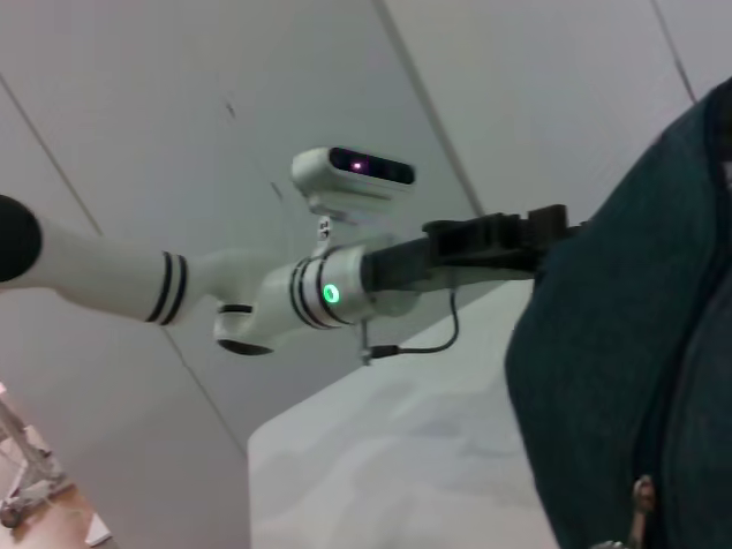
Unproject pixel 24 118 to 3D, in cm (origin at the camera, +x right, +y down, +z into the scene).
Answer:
(-66.0, -30.3, 137.4)

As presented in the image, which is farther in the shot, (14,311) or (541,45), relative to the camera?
(14,311)

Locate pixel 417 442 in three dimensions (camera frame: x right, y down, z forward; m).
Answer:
(0.044, 0.143, 0.593)

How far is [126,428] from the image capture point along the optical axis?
1.54 metres

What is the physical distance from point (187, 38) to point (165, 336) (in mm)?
613

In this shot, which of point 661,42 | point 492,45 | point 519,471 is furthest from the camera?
point 492,45

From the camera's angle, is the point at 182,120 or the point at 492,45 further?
the point at 182,120

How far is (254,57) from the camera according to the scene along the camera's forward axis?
4.591ft

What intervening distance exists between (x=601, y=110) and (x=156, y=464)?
121.6 centimetres

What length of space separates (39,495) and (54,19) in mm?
2835

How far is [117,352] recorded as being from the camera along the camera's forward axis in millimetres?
1503

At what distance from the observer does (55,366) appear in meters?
1.49

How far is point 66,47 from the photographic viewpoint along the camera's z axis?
53.44 inches

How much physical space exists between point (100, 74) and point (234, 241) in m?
0.41

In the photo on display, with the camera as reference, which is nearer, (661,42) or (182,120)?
(661,42)

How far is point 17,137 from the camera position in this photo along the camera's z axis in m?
1.38

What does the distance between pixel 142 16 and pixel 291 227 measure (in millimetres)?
495

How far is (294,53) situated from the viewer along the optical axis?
1.41 meters

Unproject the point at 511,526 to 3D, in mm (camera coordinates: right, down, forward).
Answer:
(91, 158, 438)

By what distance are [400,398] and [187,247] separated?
89.3 centimetres

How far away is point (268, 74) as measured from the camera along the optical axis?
141.0 centimetres

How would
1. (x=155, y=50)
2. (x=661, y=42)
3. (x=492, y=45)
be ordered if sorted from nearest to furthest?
1. (x=661, y=42)
2. (x=492, y=45)
3. (x=155, y=50)

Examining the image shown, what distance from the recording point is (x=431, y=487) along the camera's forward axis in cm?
52.0
